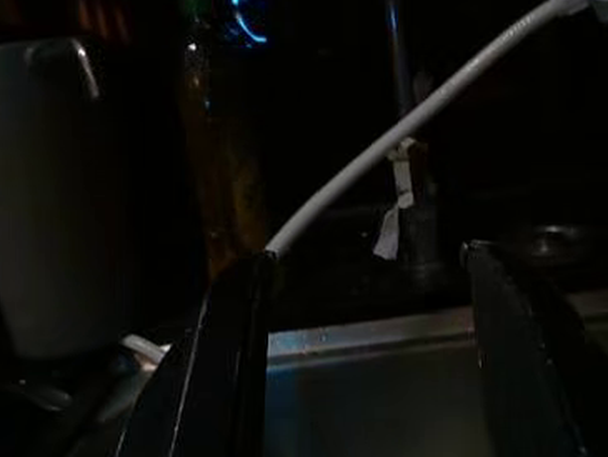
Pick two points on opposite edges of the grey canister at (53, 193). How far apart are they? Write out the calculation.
Physical span ≈ 23.9 cm
Edges: (16, 42), (93, 350)
Span in pixels = √((93 - 16)² + (350 - 42)²) = 317 px
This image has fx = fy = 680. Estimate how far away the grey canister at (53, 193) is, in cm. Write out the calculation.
Distance = focal length × physical span / span in pixels = 680 × 23.9 / 317 = 51.3 cm
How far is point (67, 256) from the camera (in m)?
0.512
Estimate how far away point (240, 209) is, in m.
0.547
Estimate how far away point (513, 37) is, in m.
0.437
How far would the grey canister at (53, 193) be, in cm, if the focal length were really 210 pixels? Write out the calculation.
Distance = focal length × physical span / span in pixels = 210 × 23.9 / 317 = 15.8 cm
